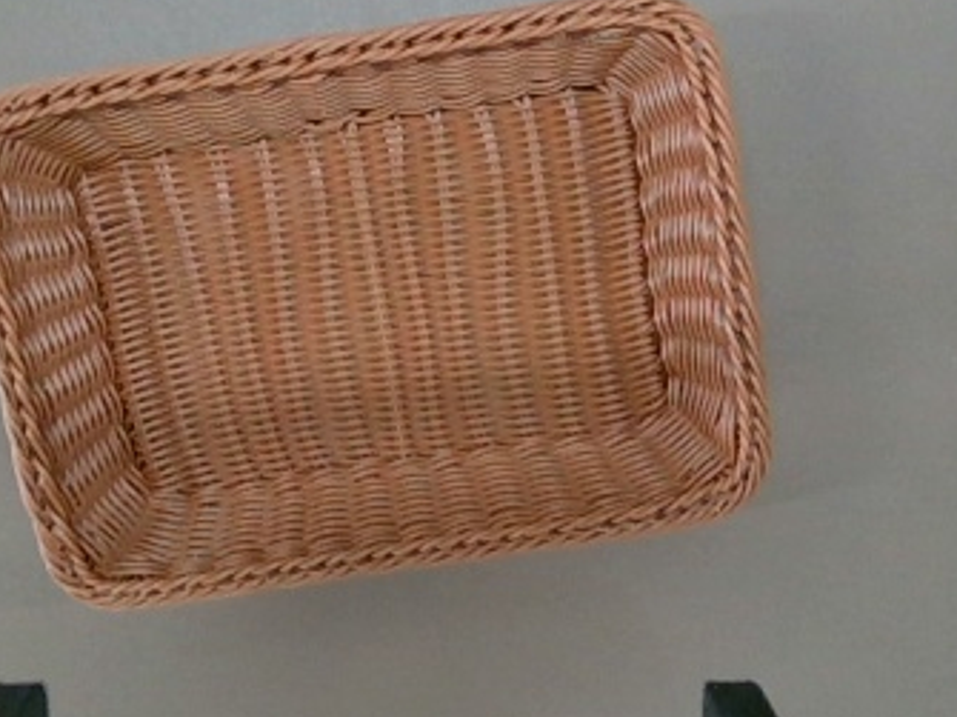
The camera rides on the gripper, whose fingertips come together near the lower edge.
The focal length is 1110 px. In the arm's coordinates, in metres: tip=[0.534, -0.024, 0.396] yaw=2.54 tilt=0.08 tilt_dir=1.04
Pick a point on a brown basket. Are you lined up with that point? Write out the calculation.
Brown basket: at (387, 298)
Going straight down, the gripper lands at: (423, 283)
Error right in the picture ≈ -0.018 m
Error up in the picture ≈ -0.007 m
Picture right, in the arm's axes = (cos(yaw), sin(yaw)) = (cos(2.54), sin(2.54)) = (-0.824, 0.566)
Picture up, in the arm's axes = (-sin(yaw), cos(yaw)) = (-0.566, -0.824)
Move = error right * picture right + error up * picture up = -0.018 * (-0.824, 0.566) + (-0.007) * (-0.566, -0.824) = (0.019, -0.004) m
Target = tip + move = (0.534, -0.024) + (0.019, -0.004) = (0.553, -0.028) m
Length of the move = sqrt(0.019^2 + (-0.004)^2) = 0.019 m
Lined up (within 0.02 m)? 0.019 < 0.02, so yes
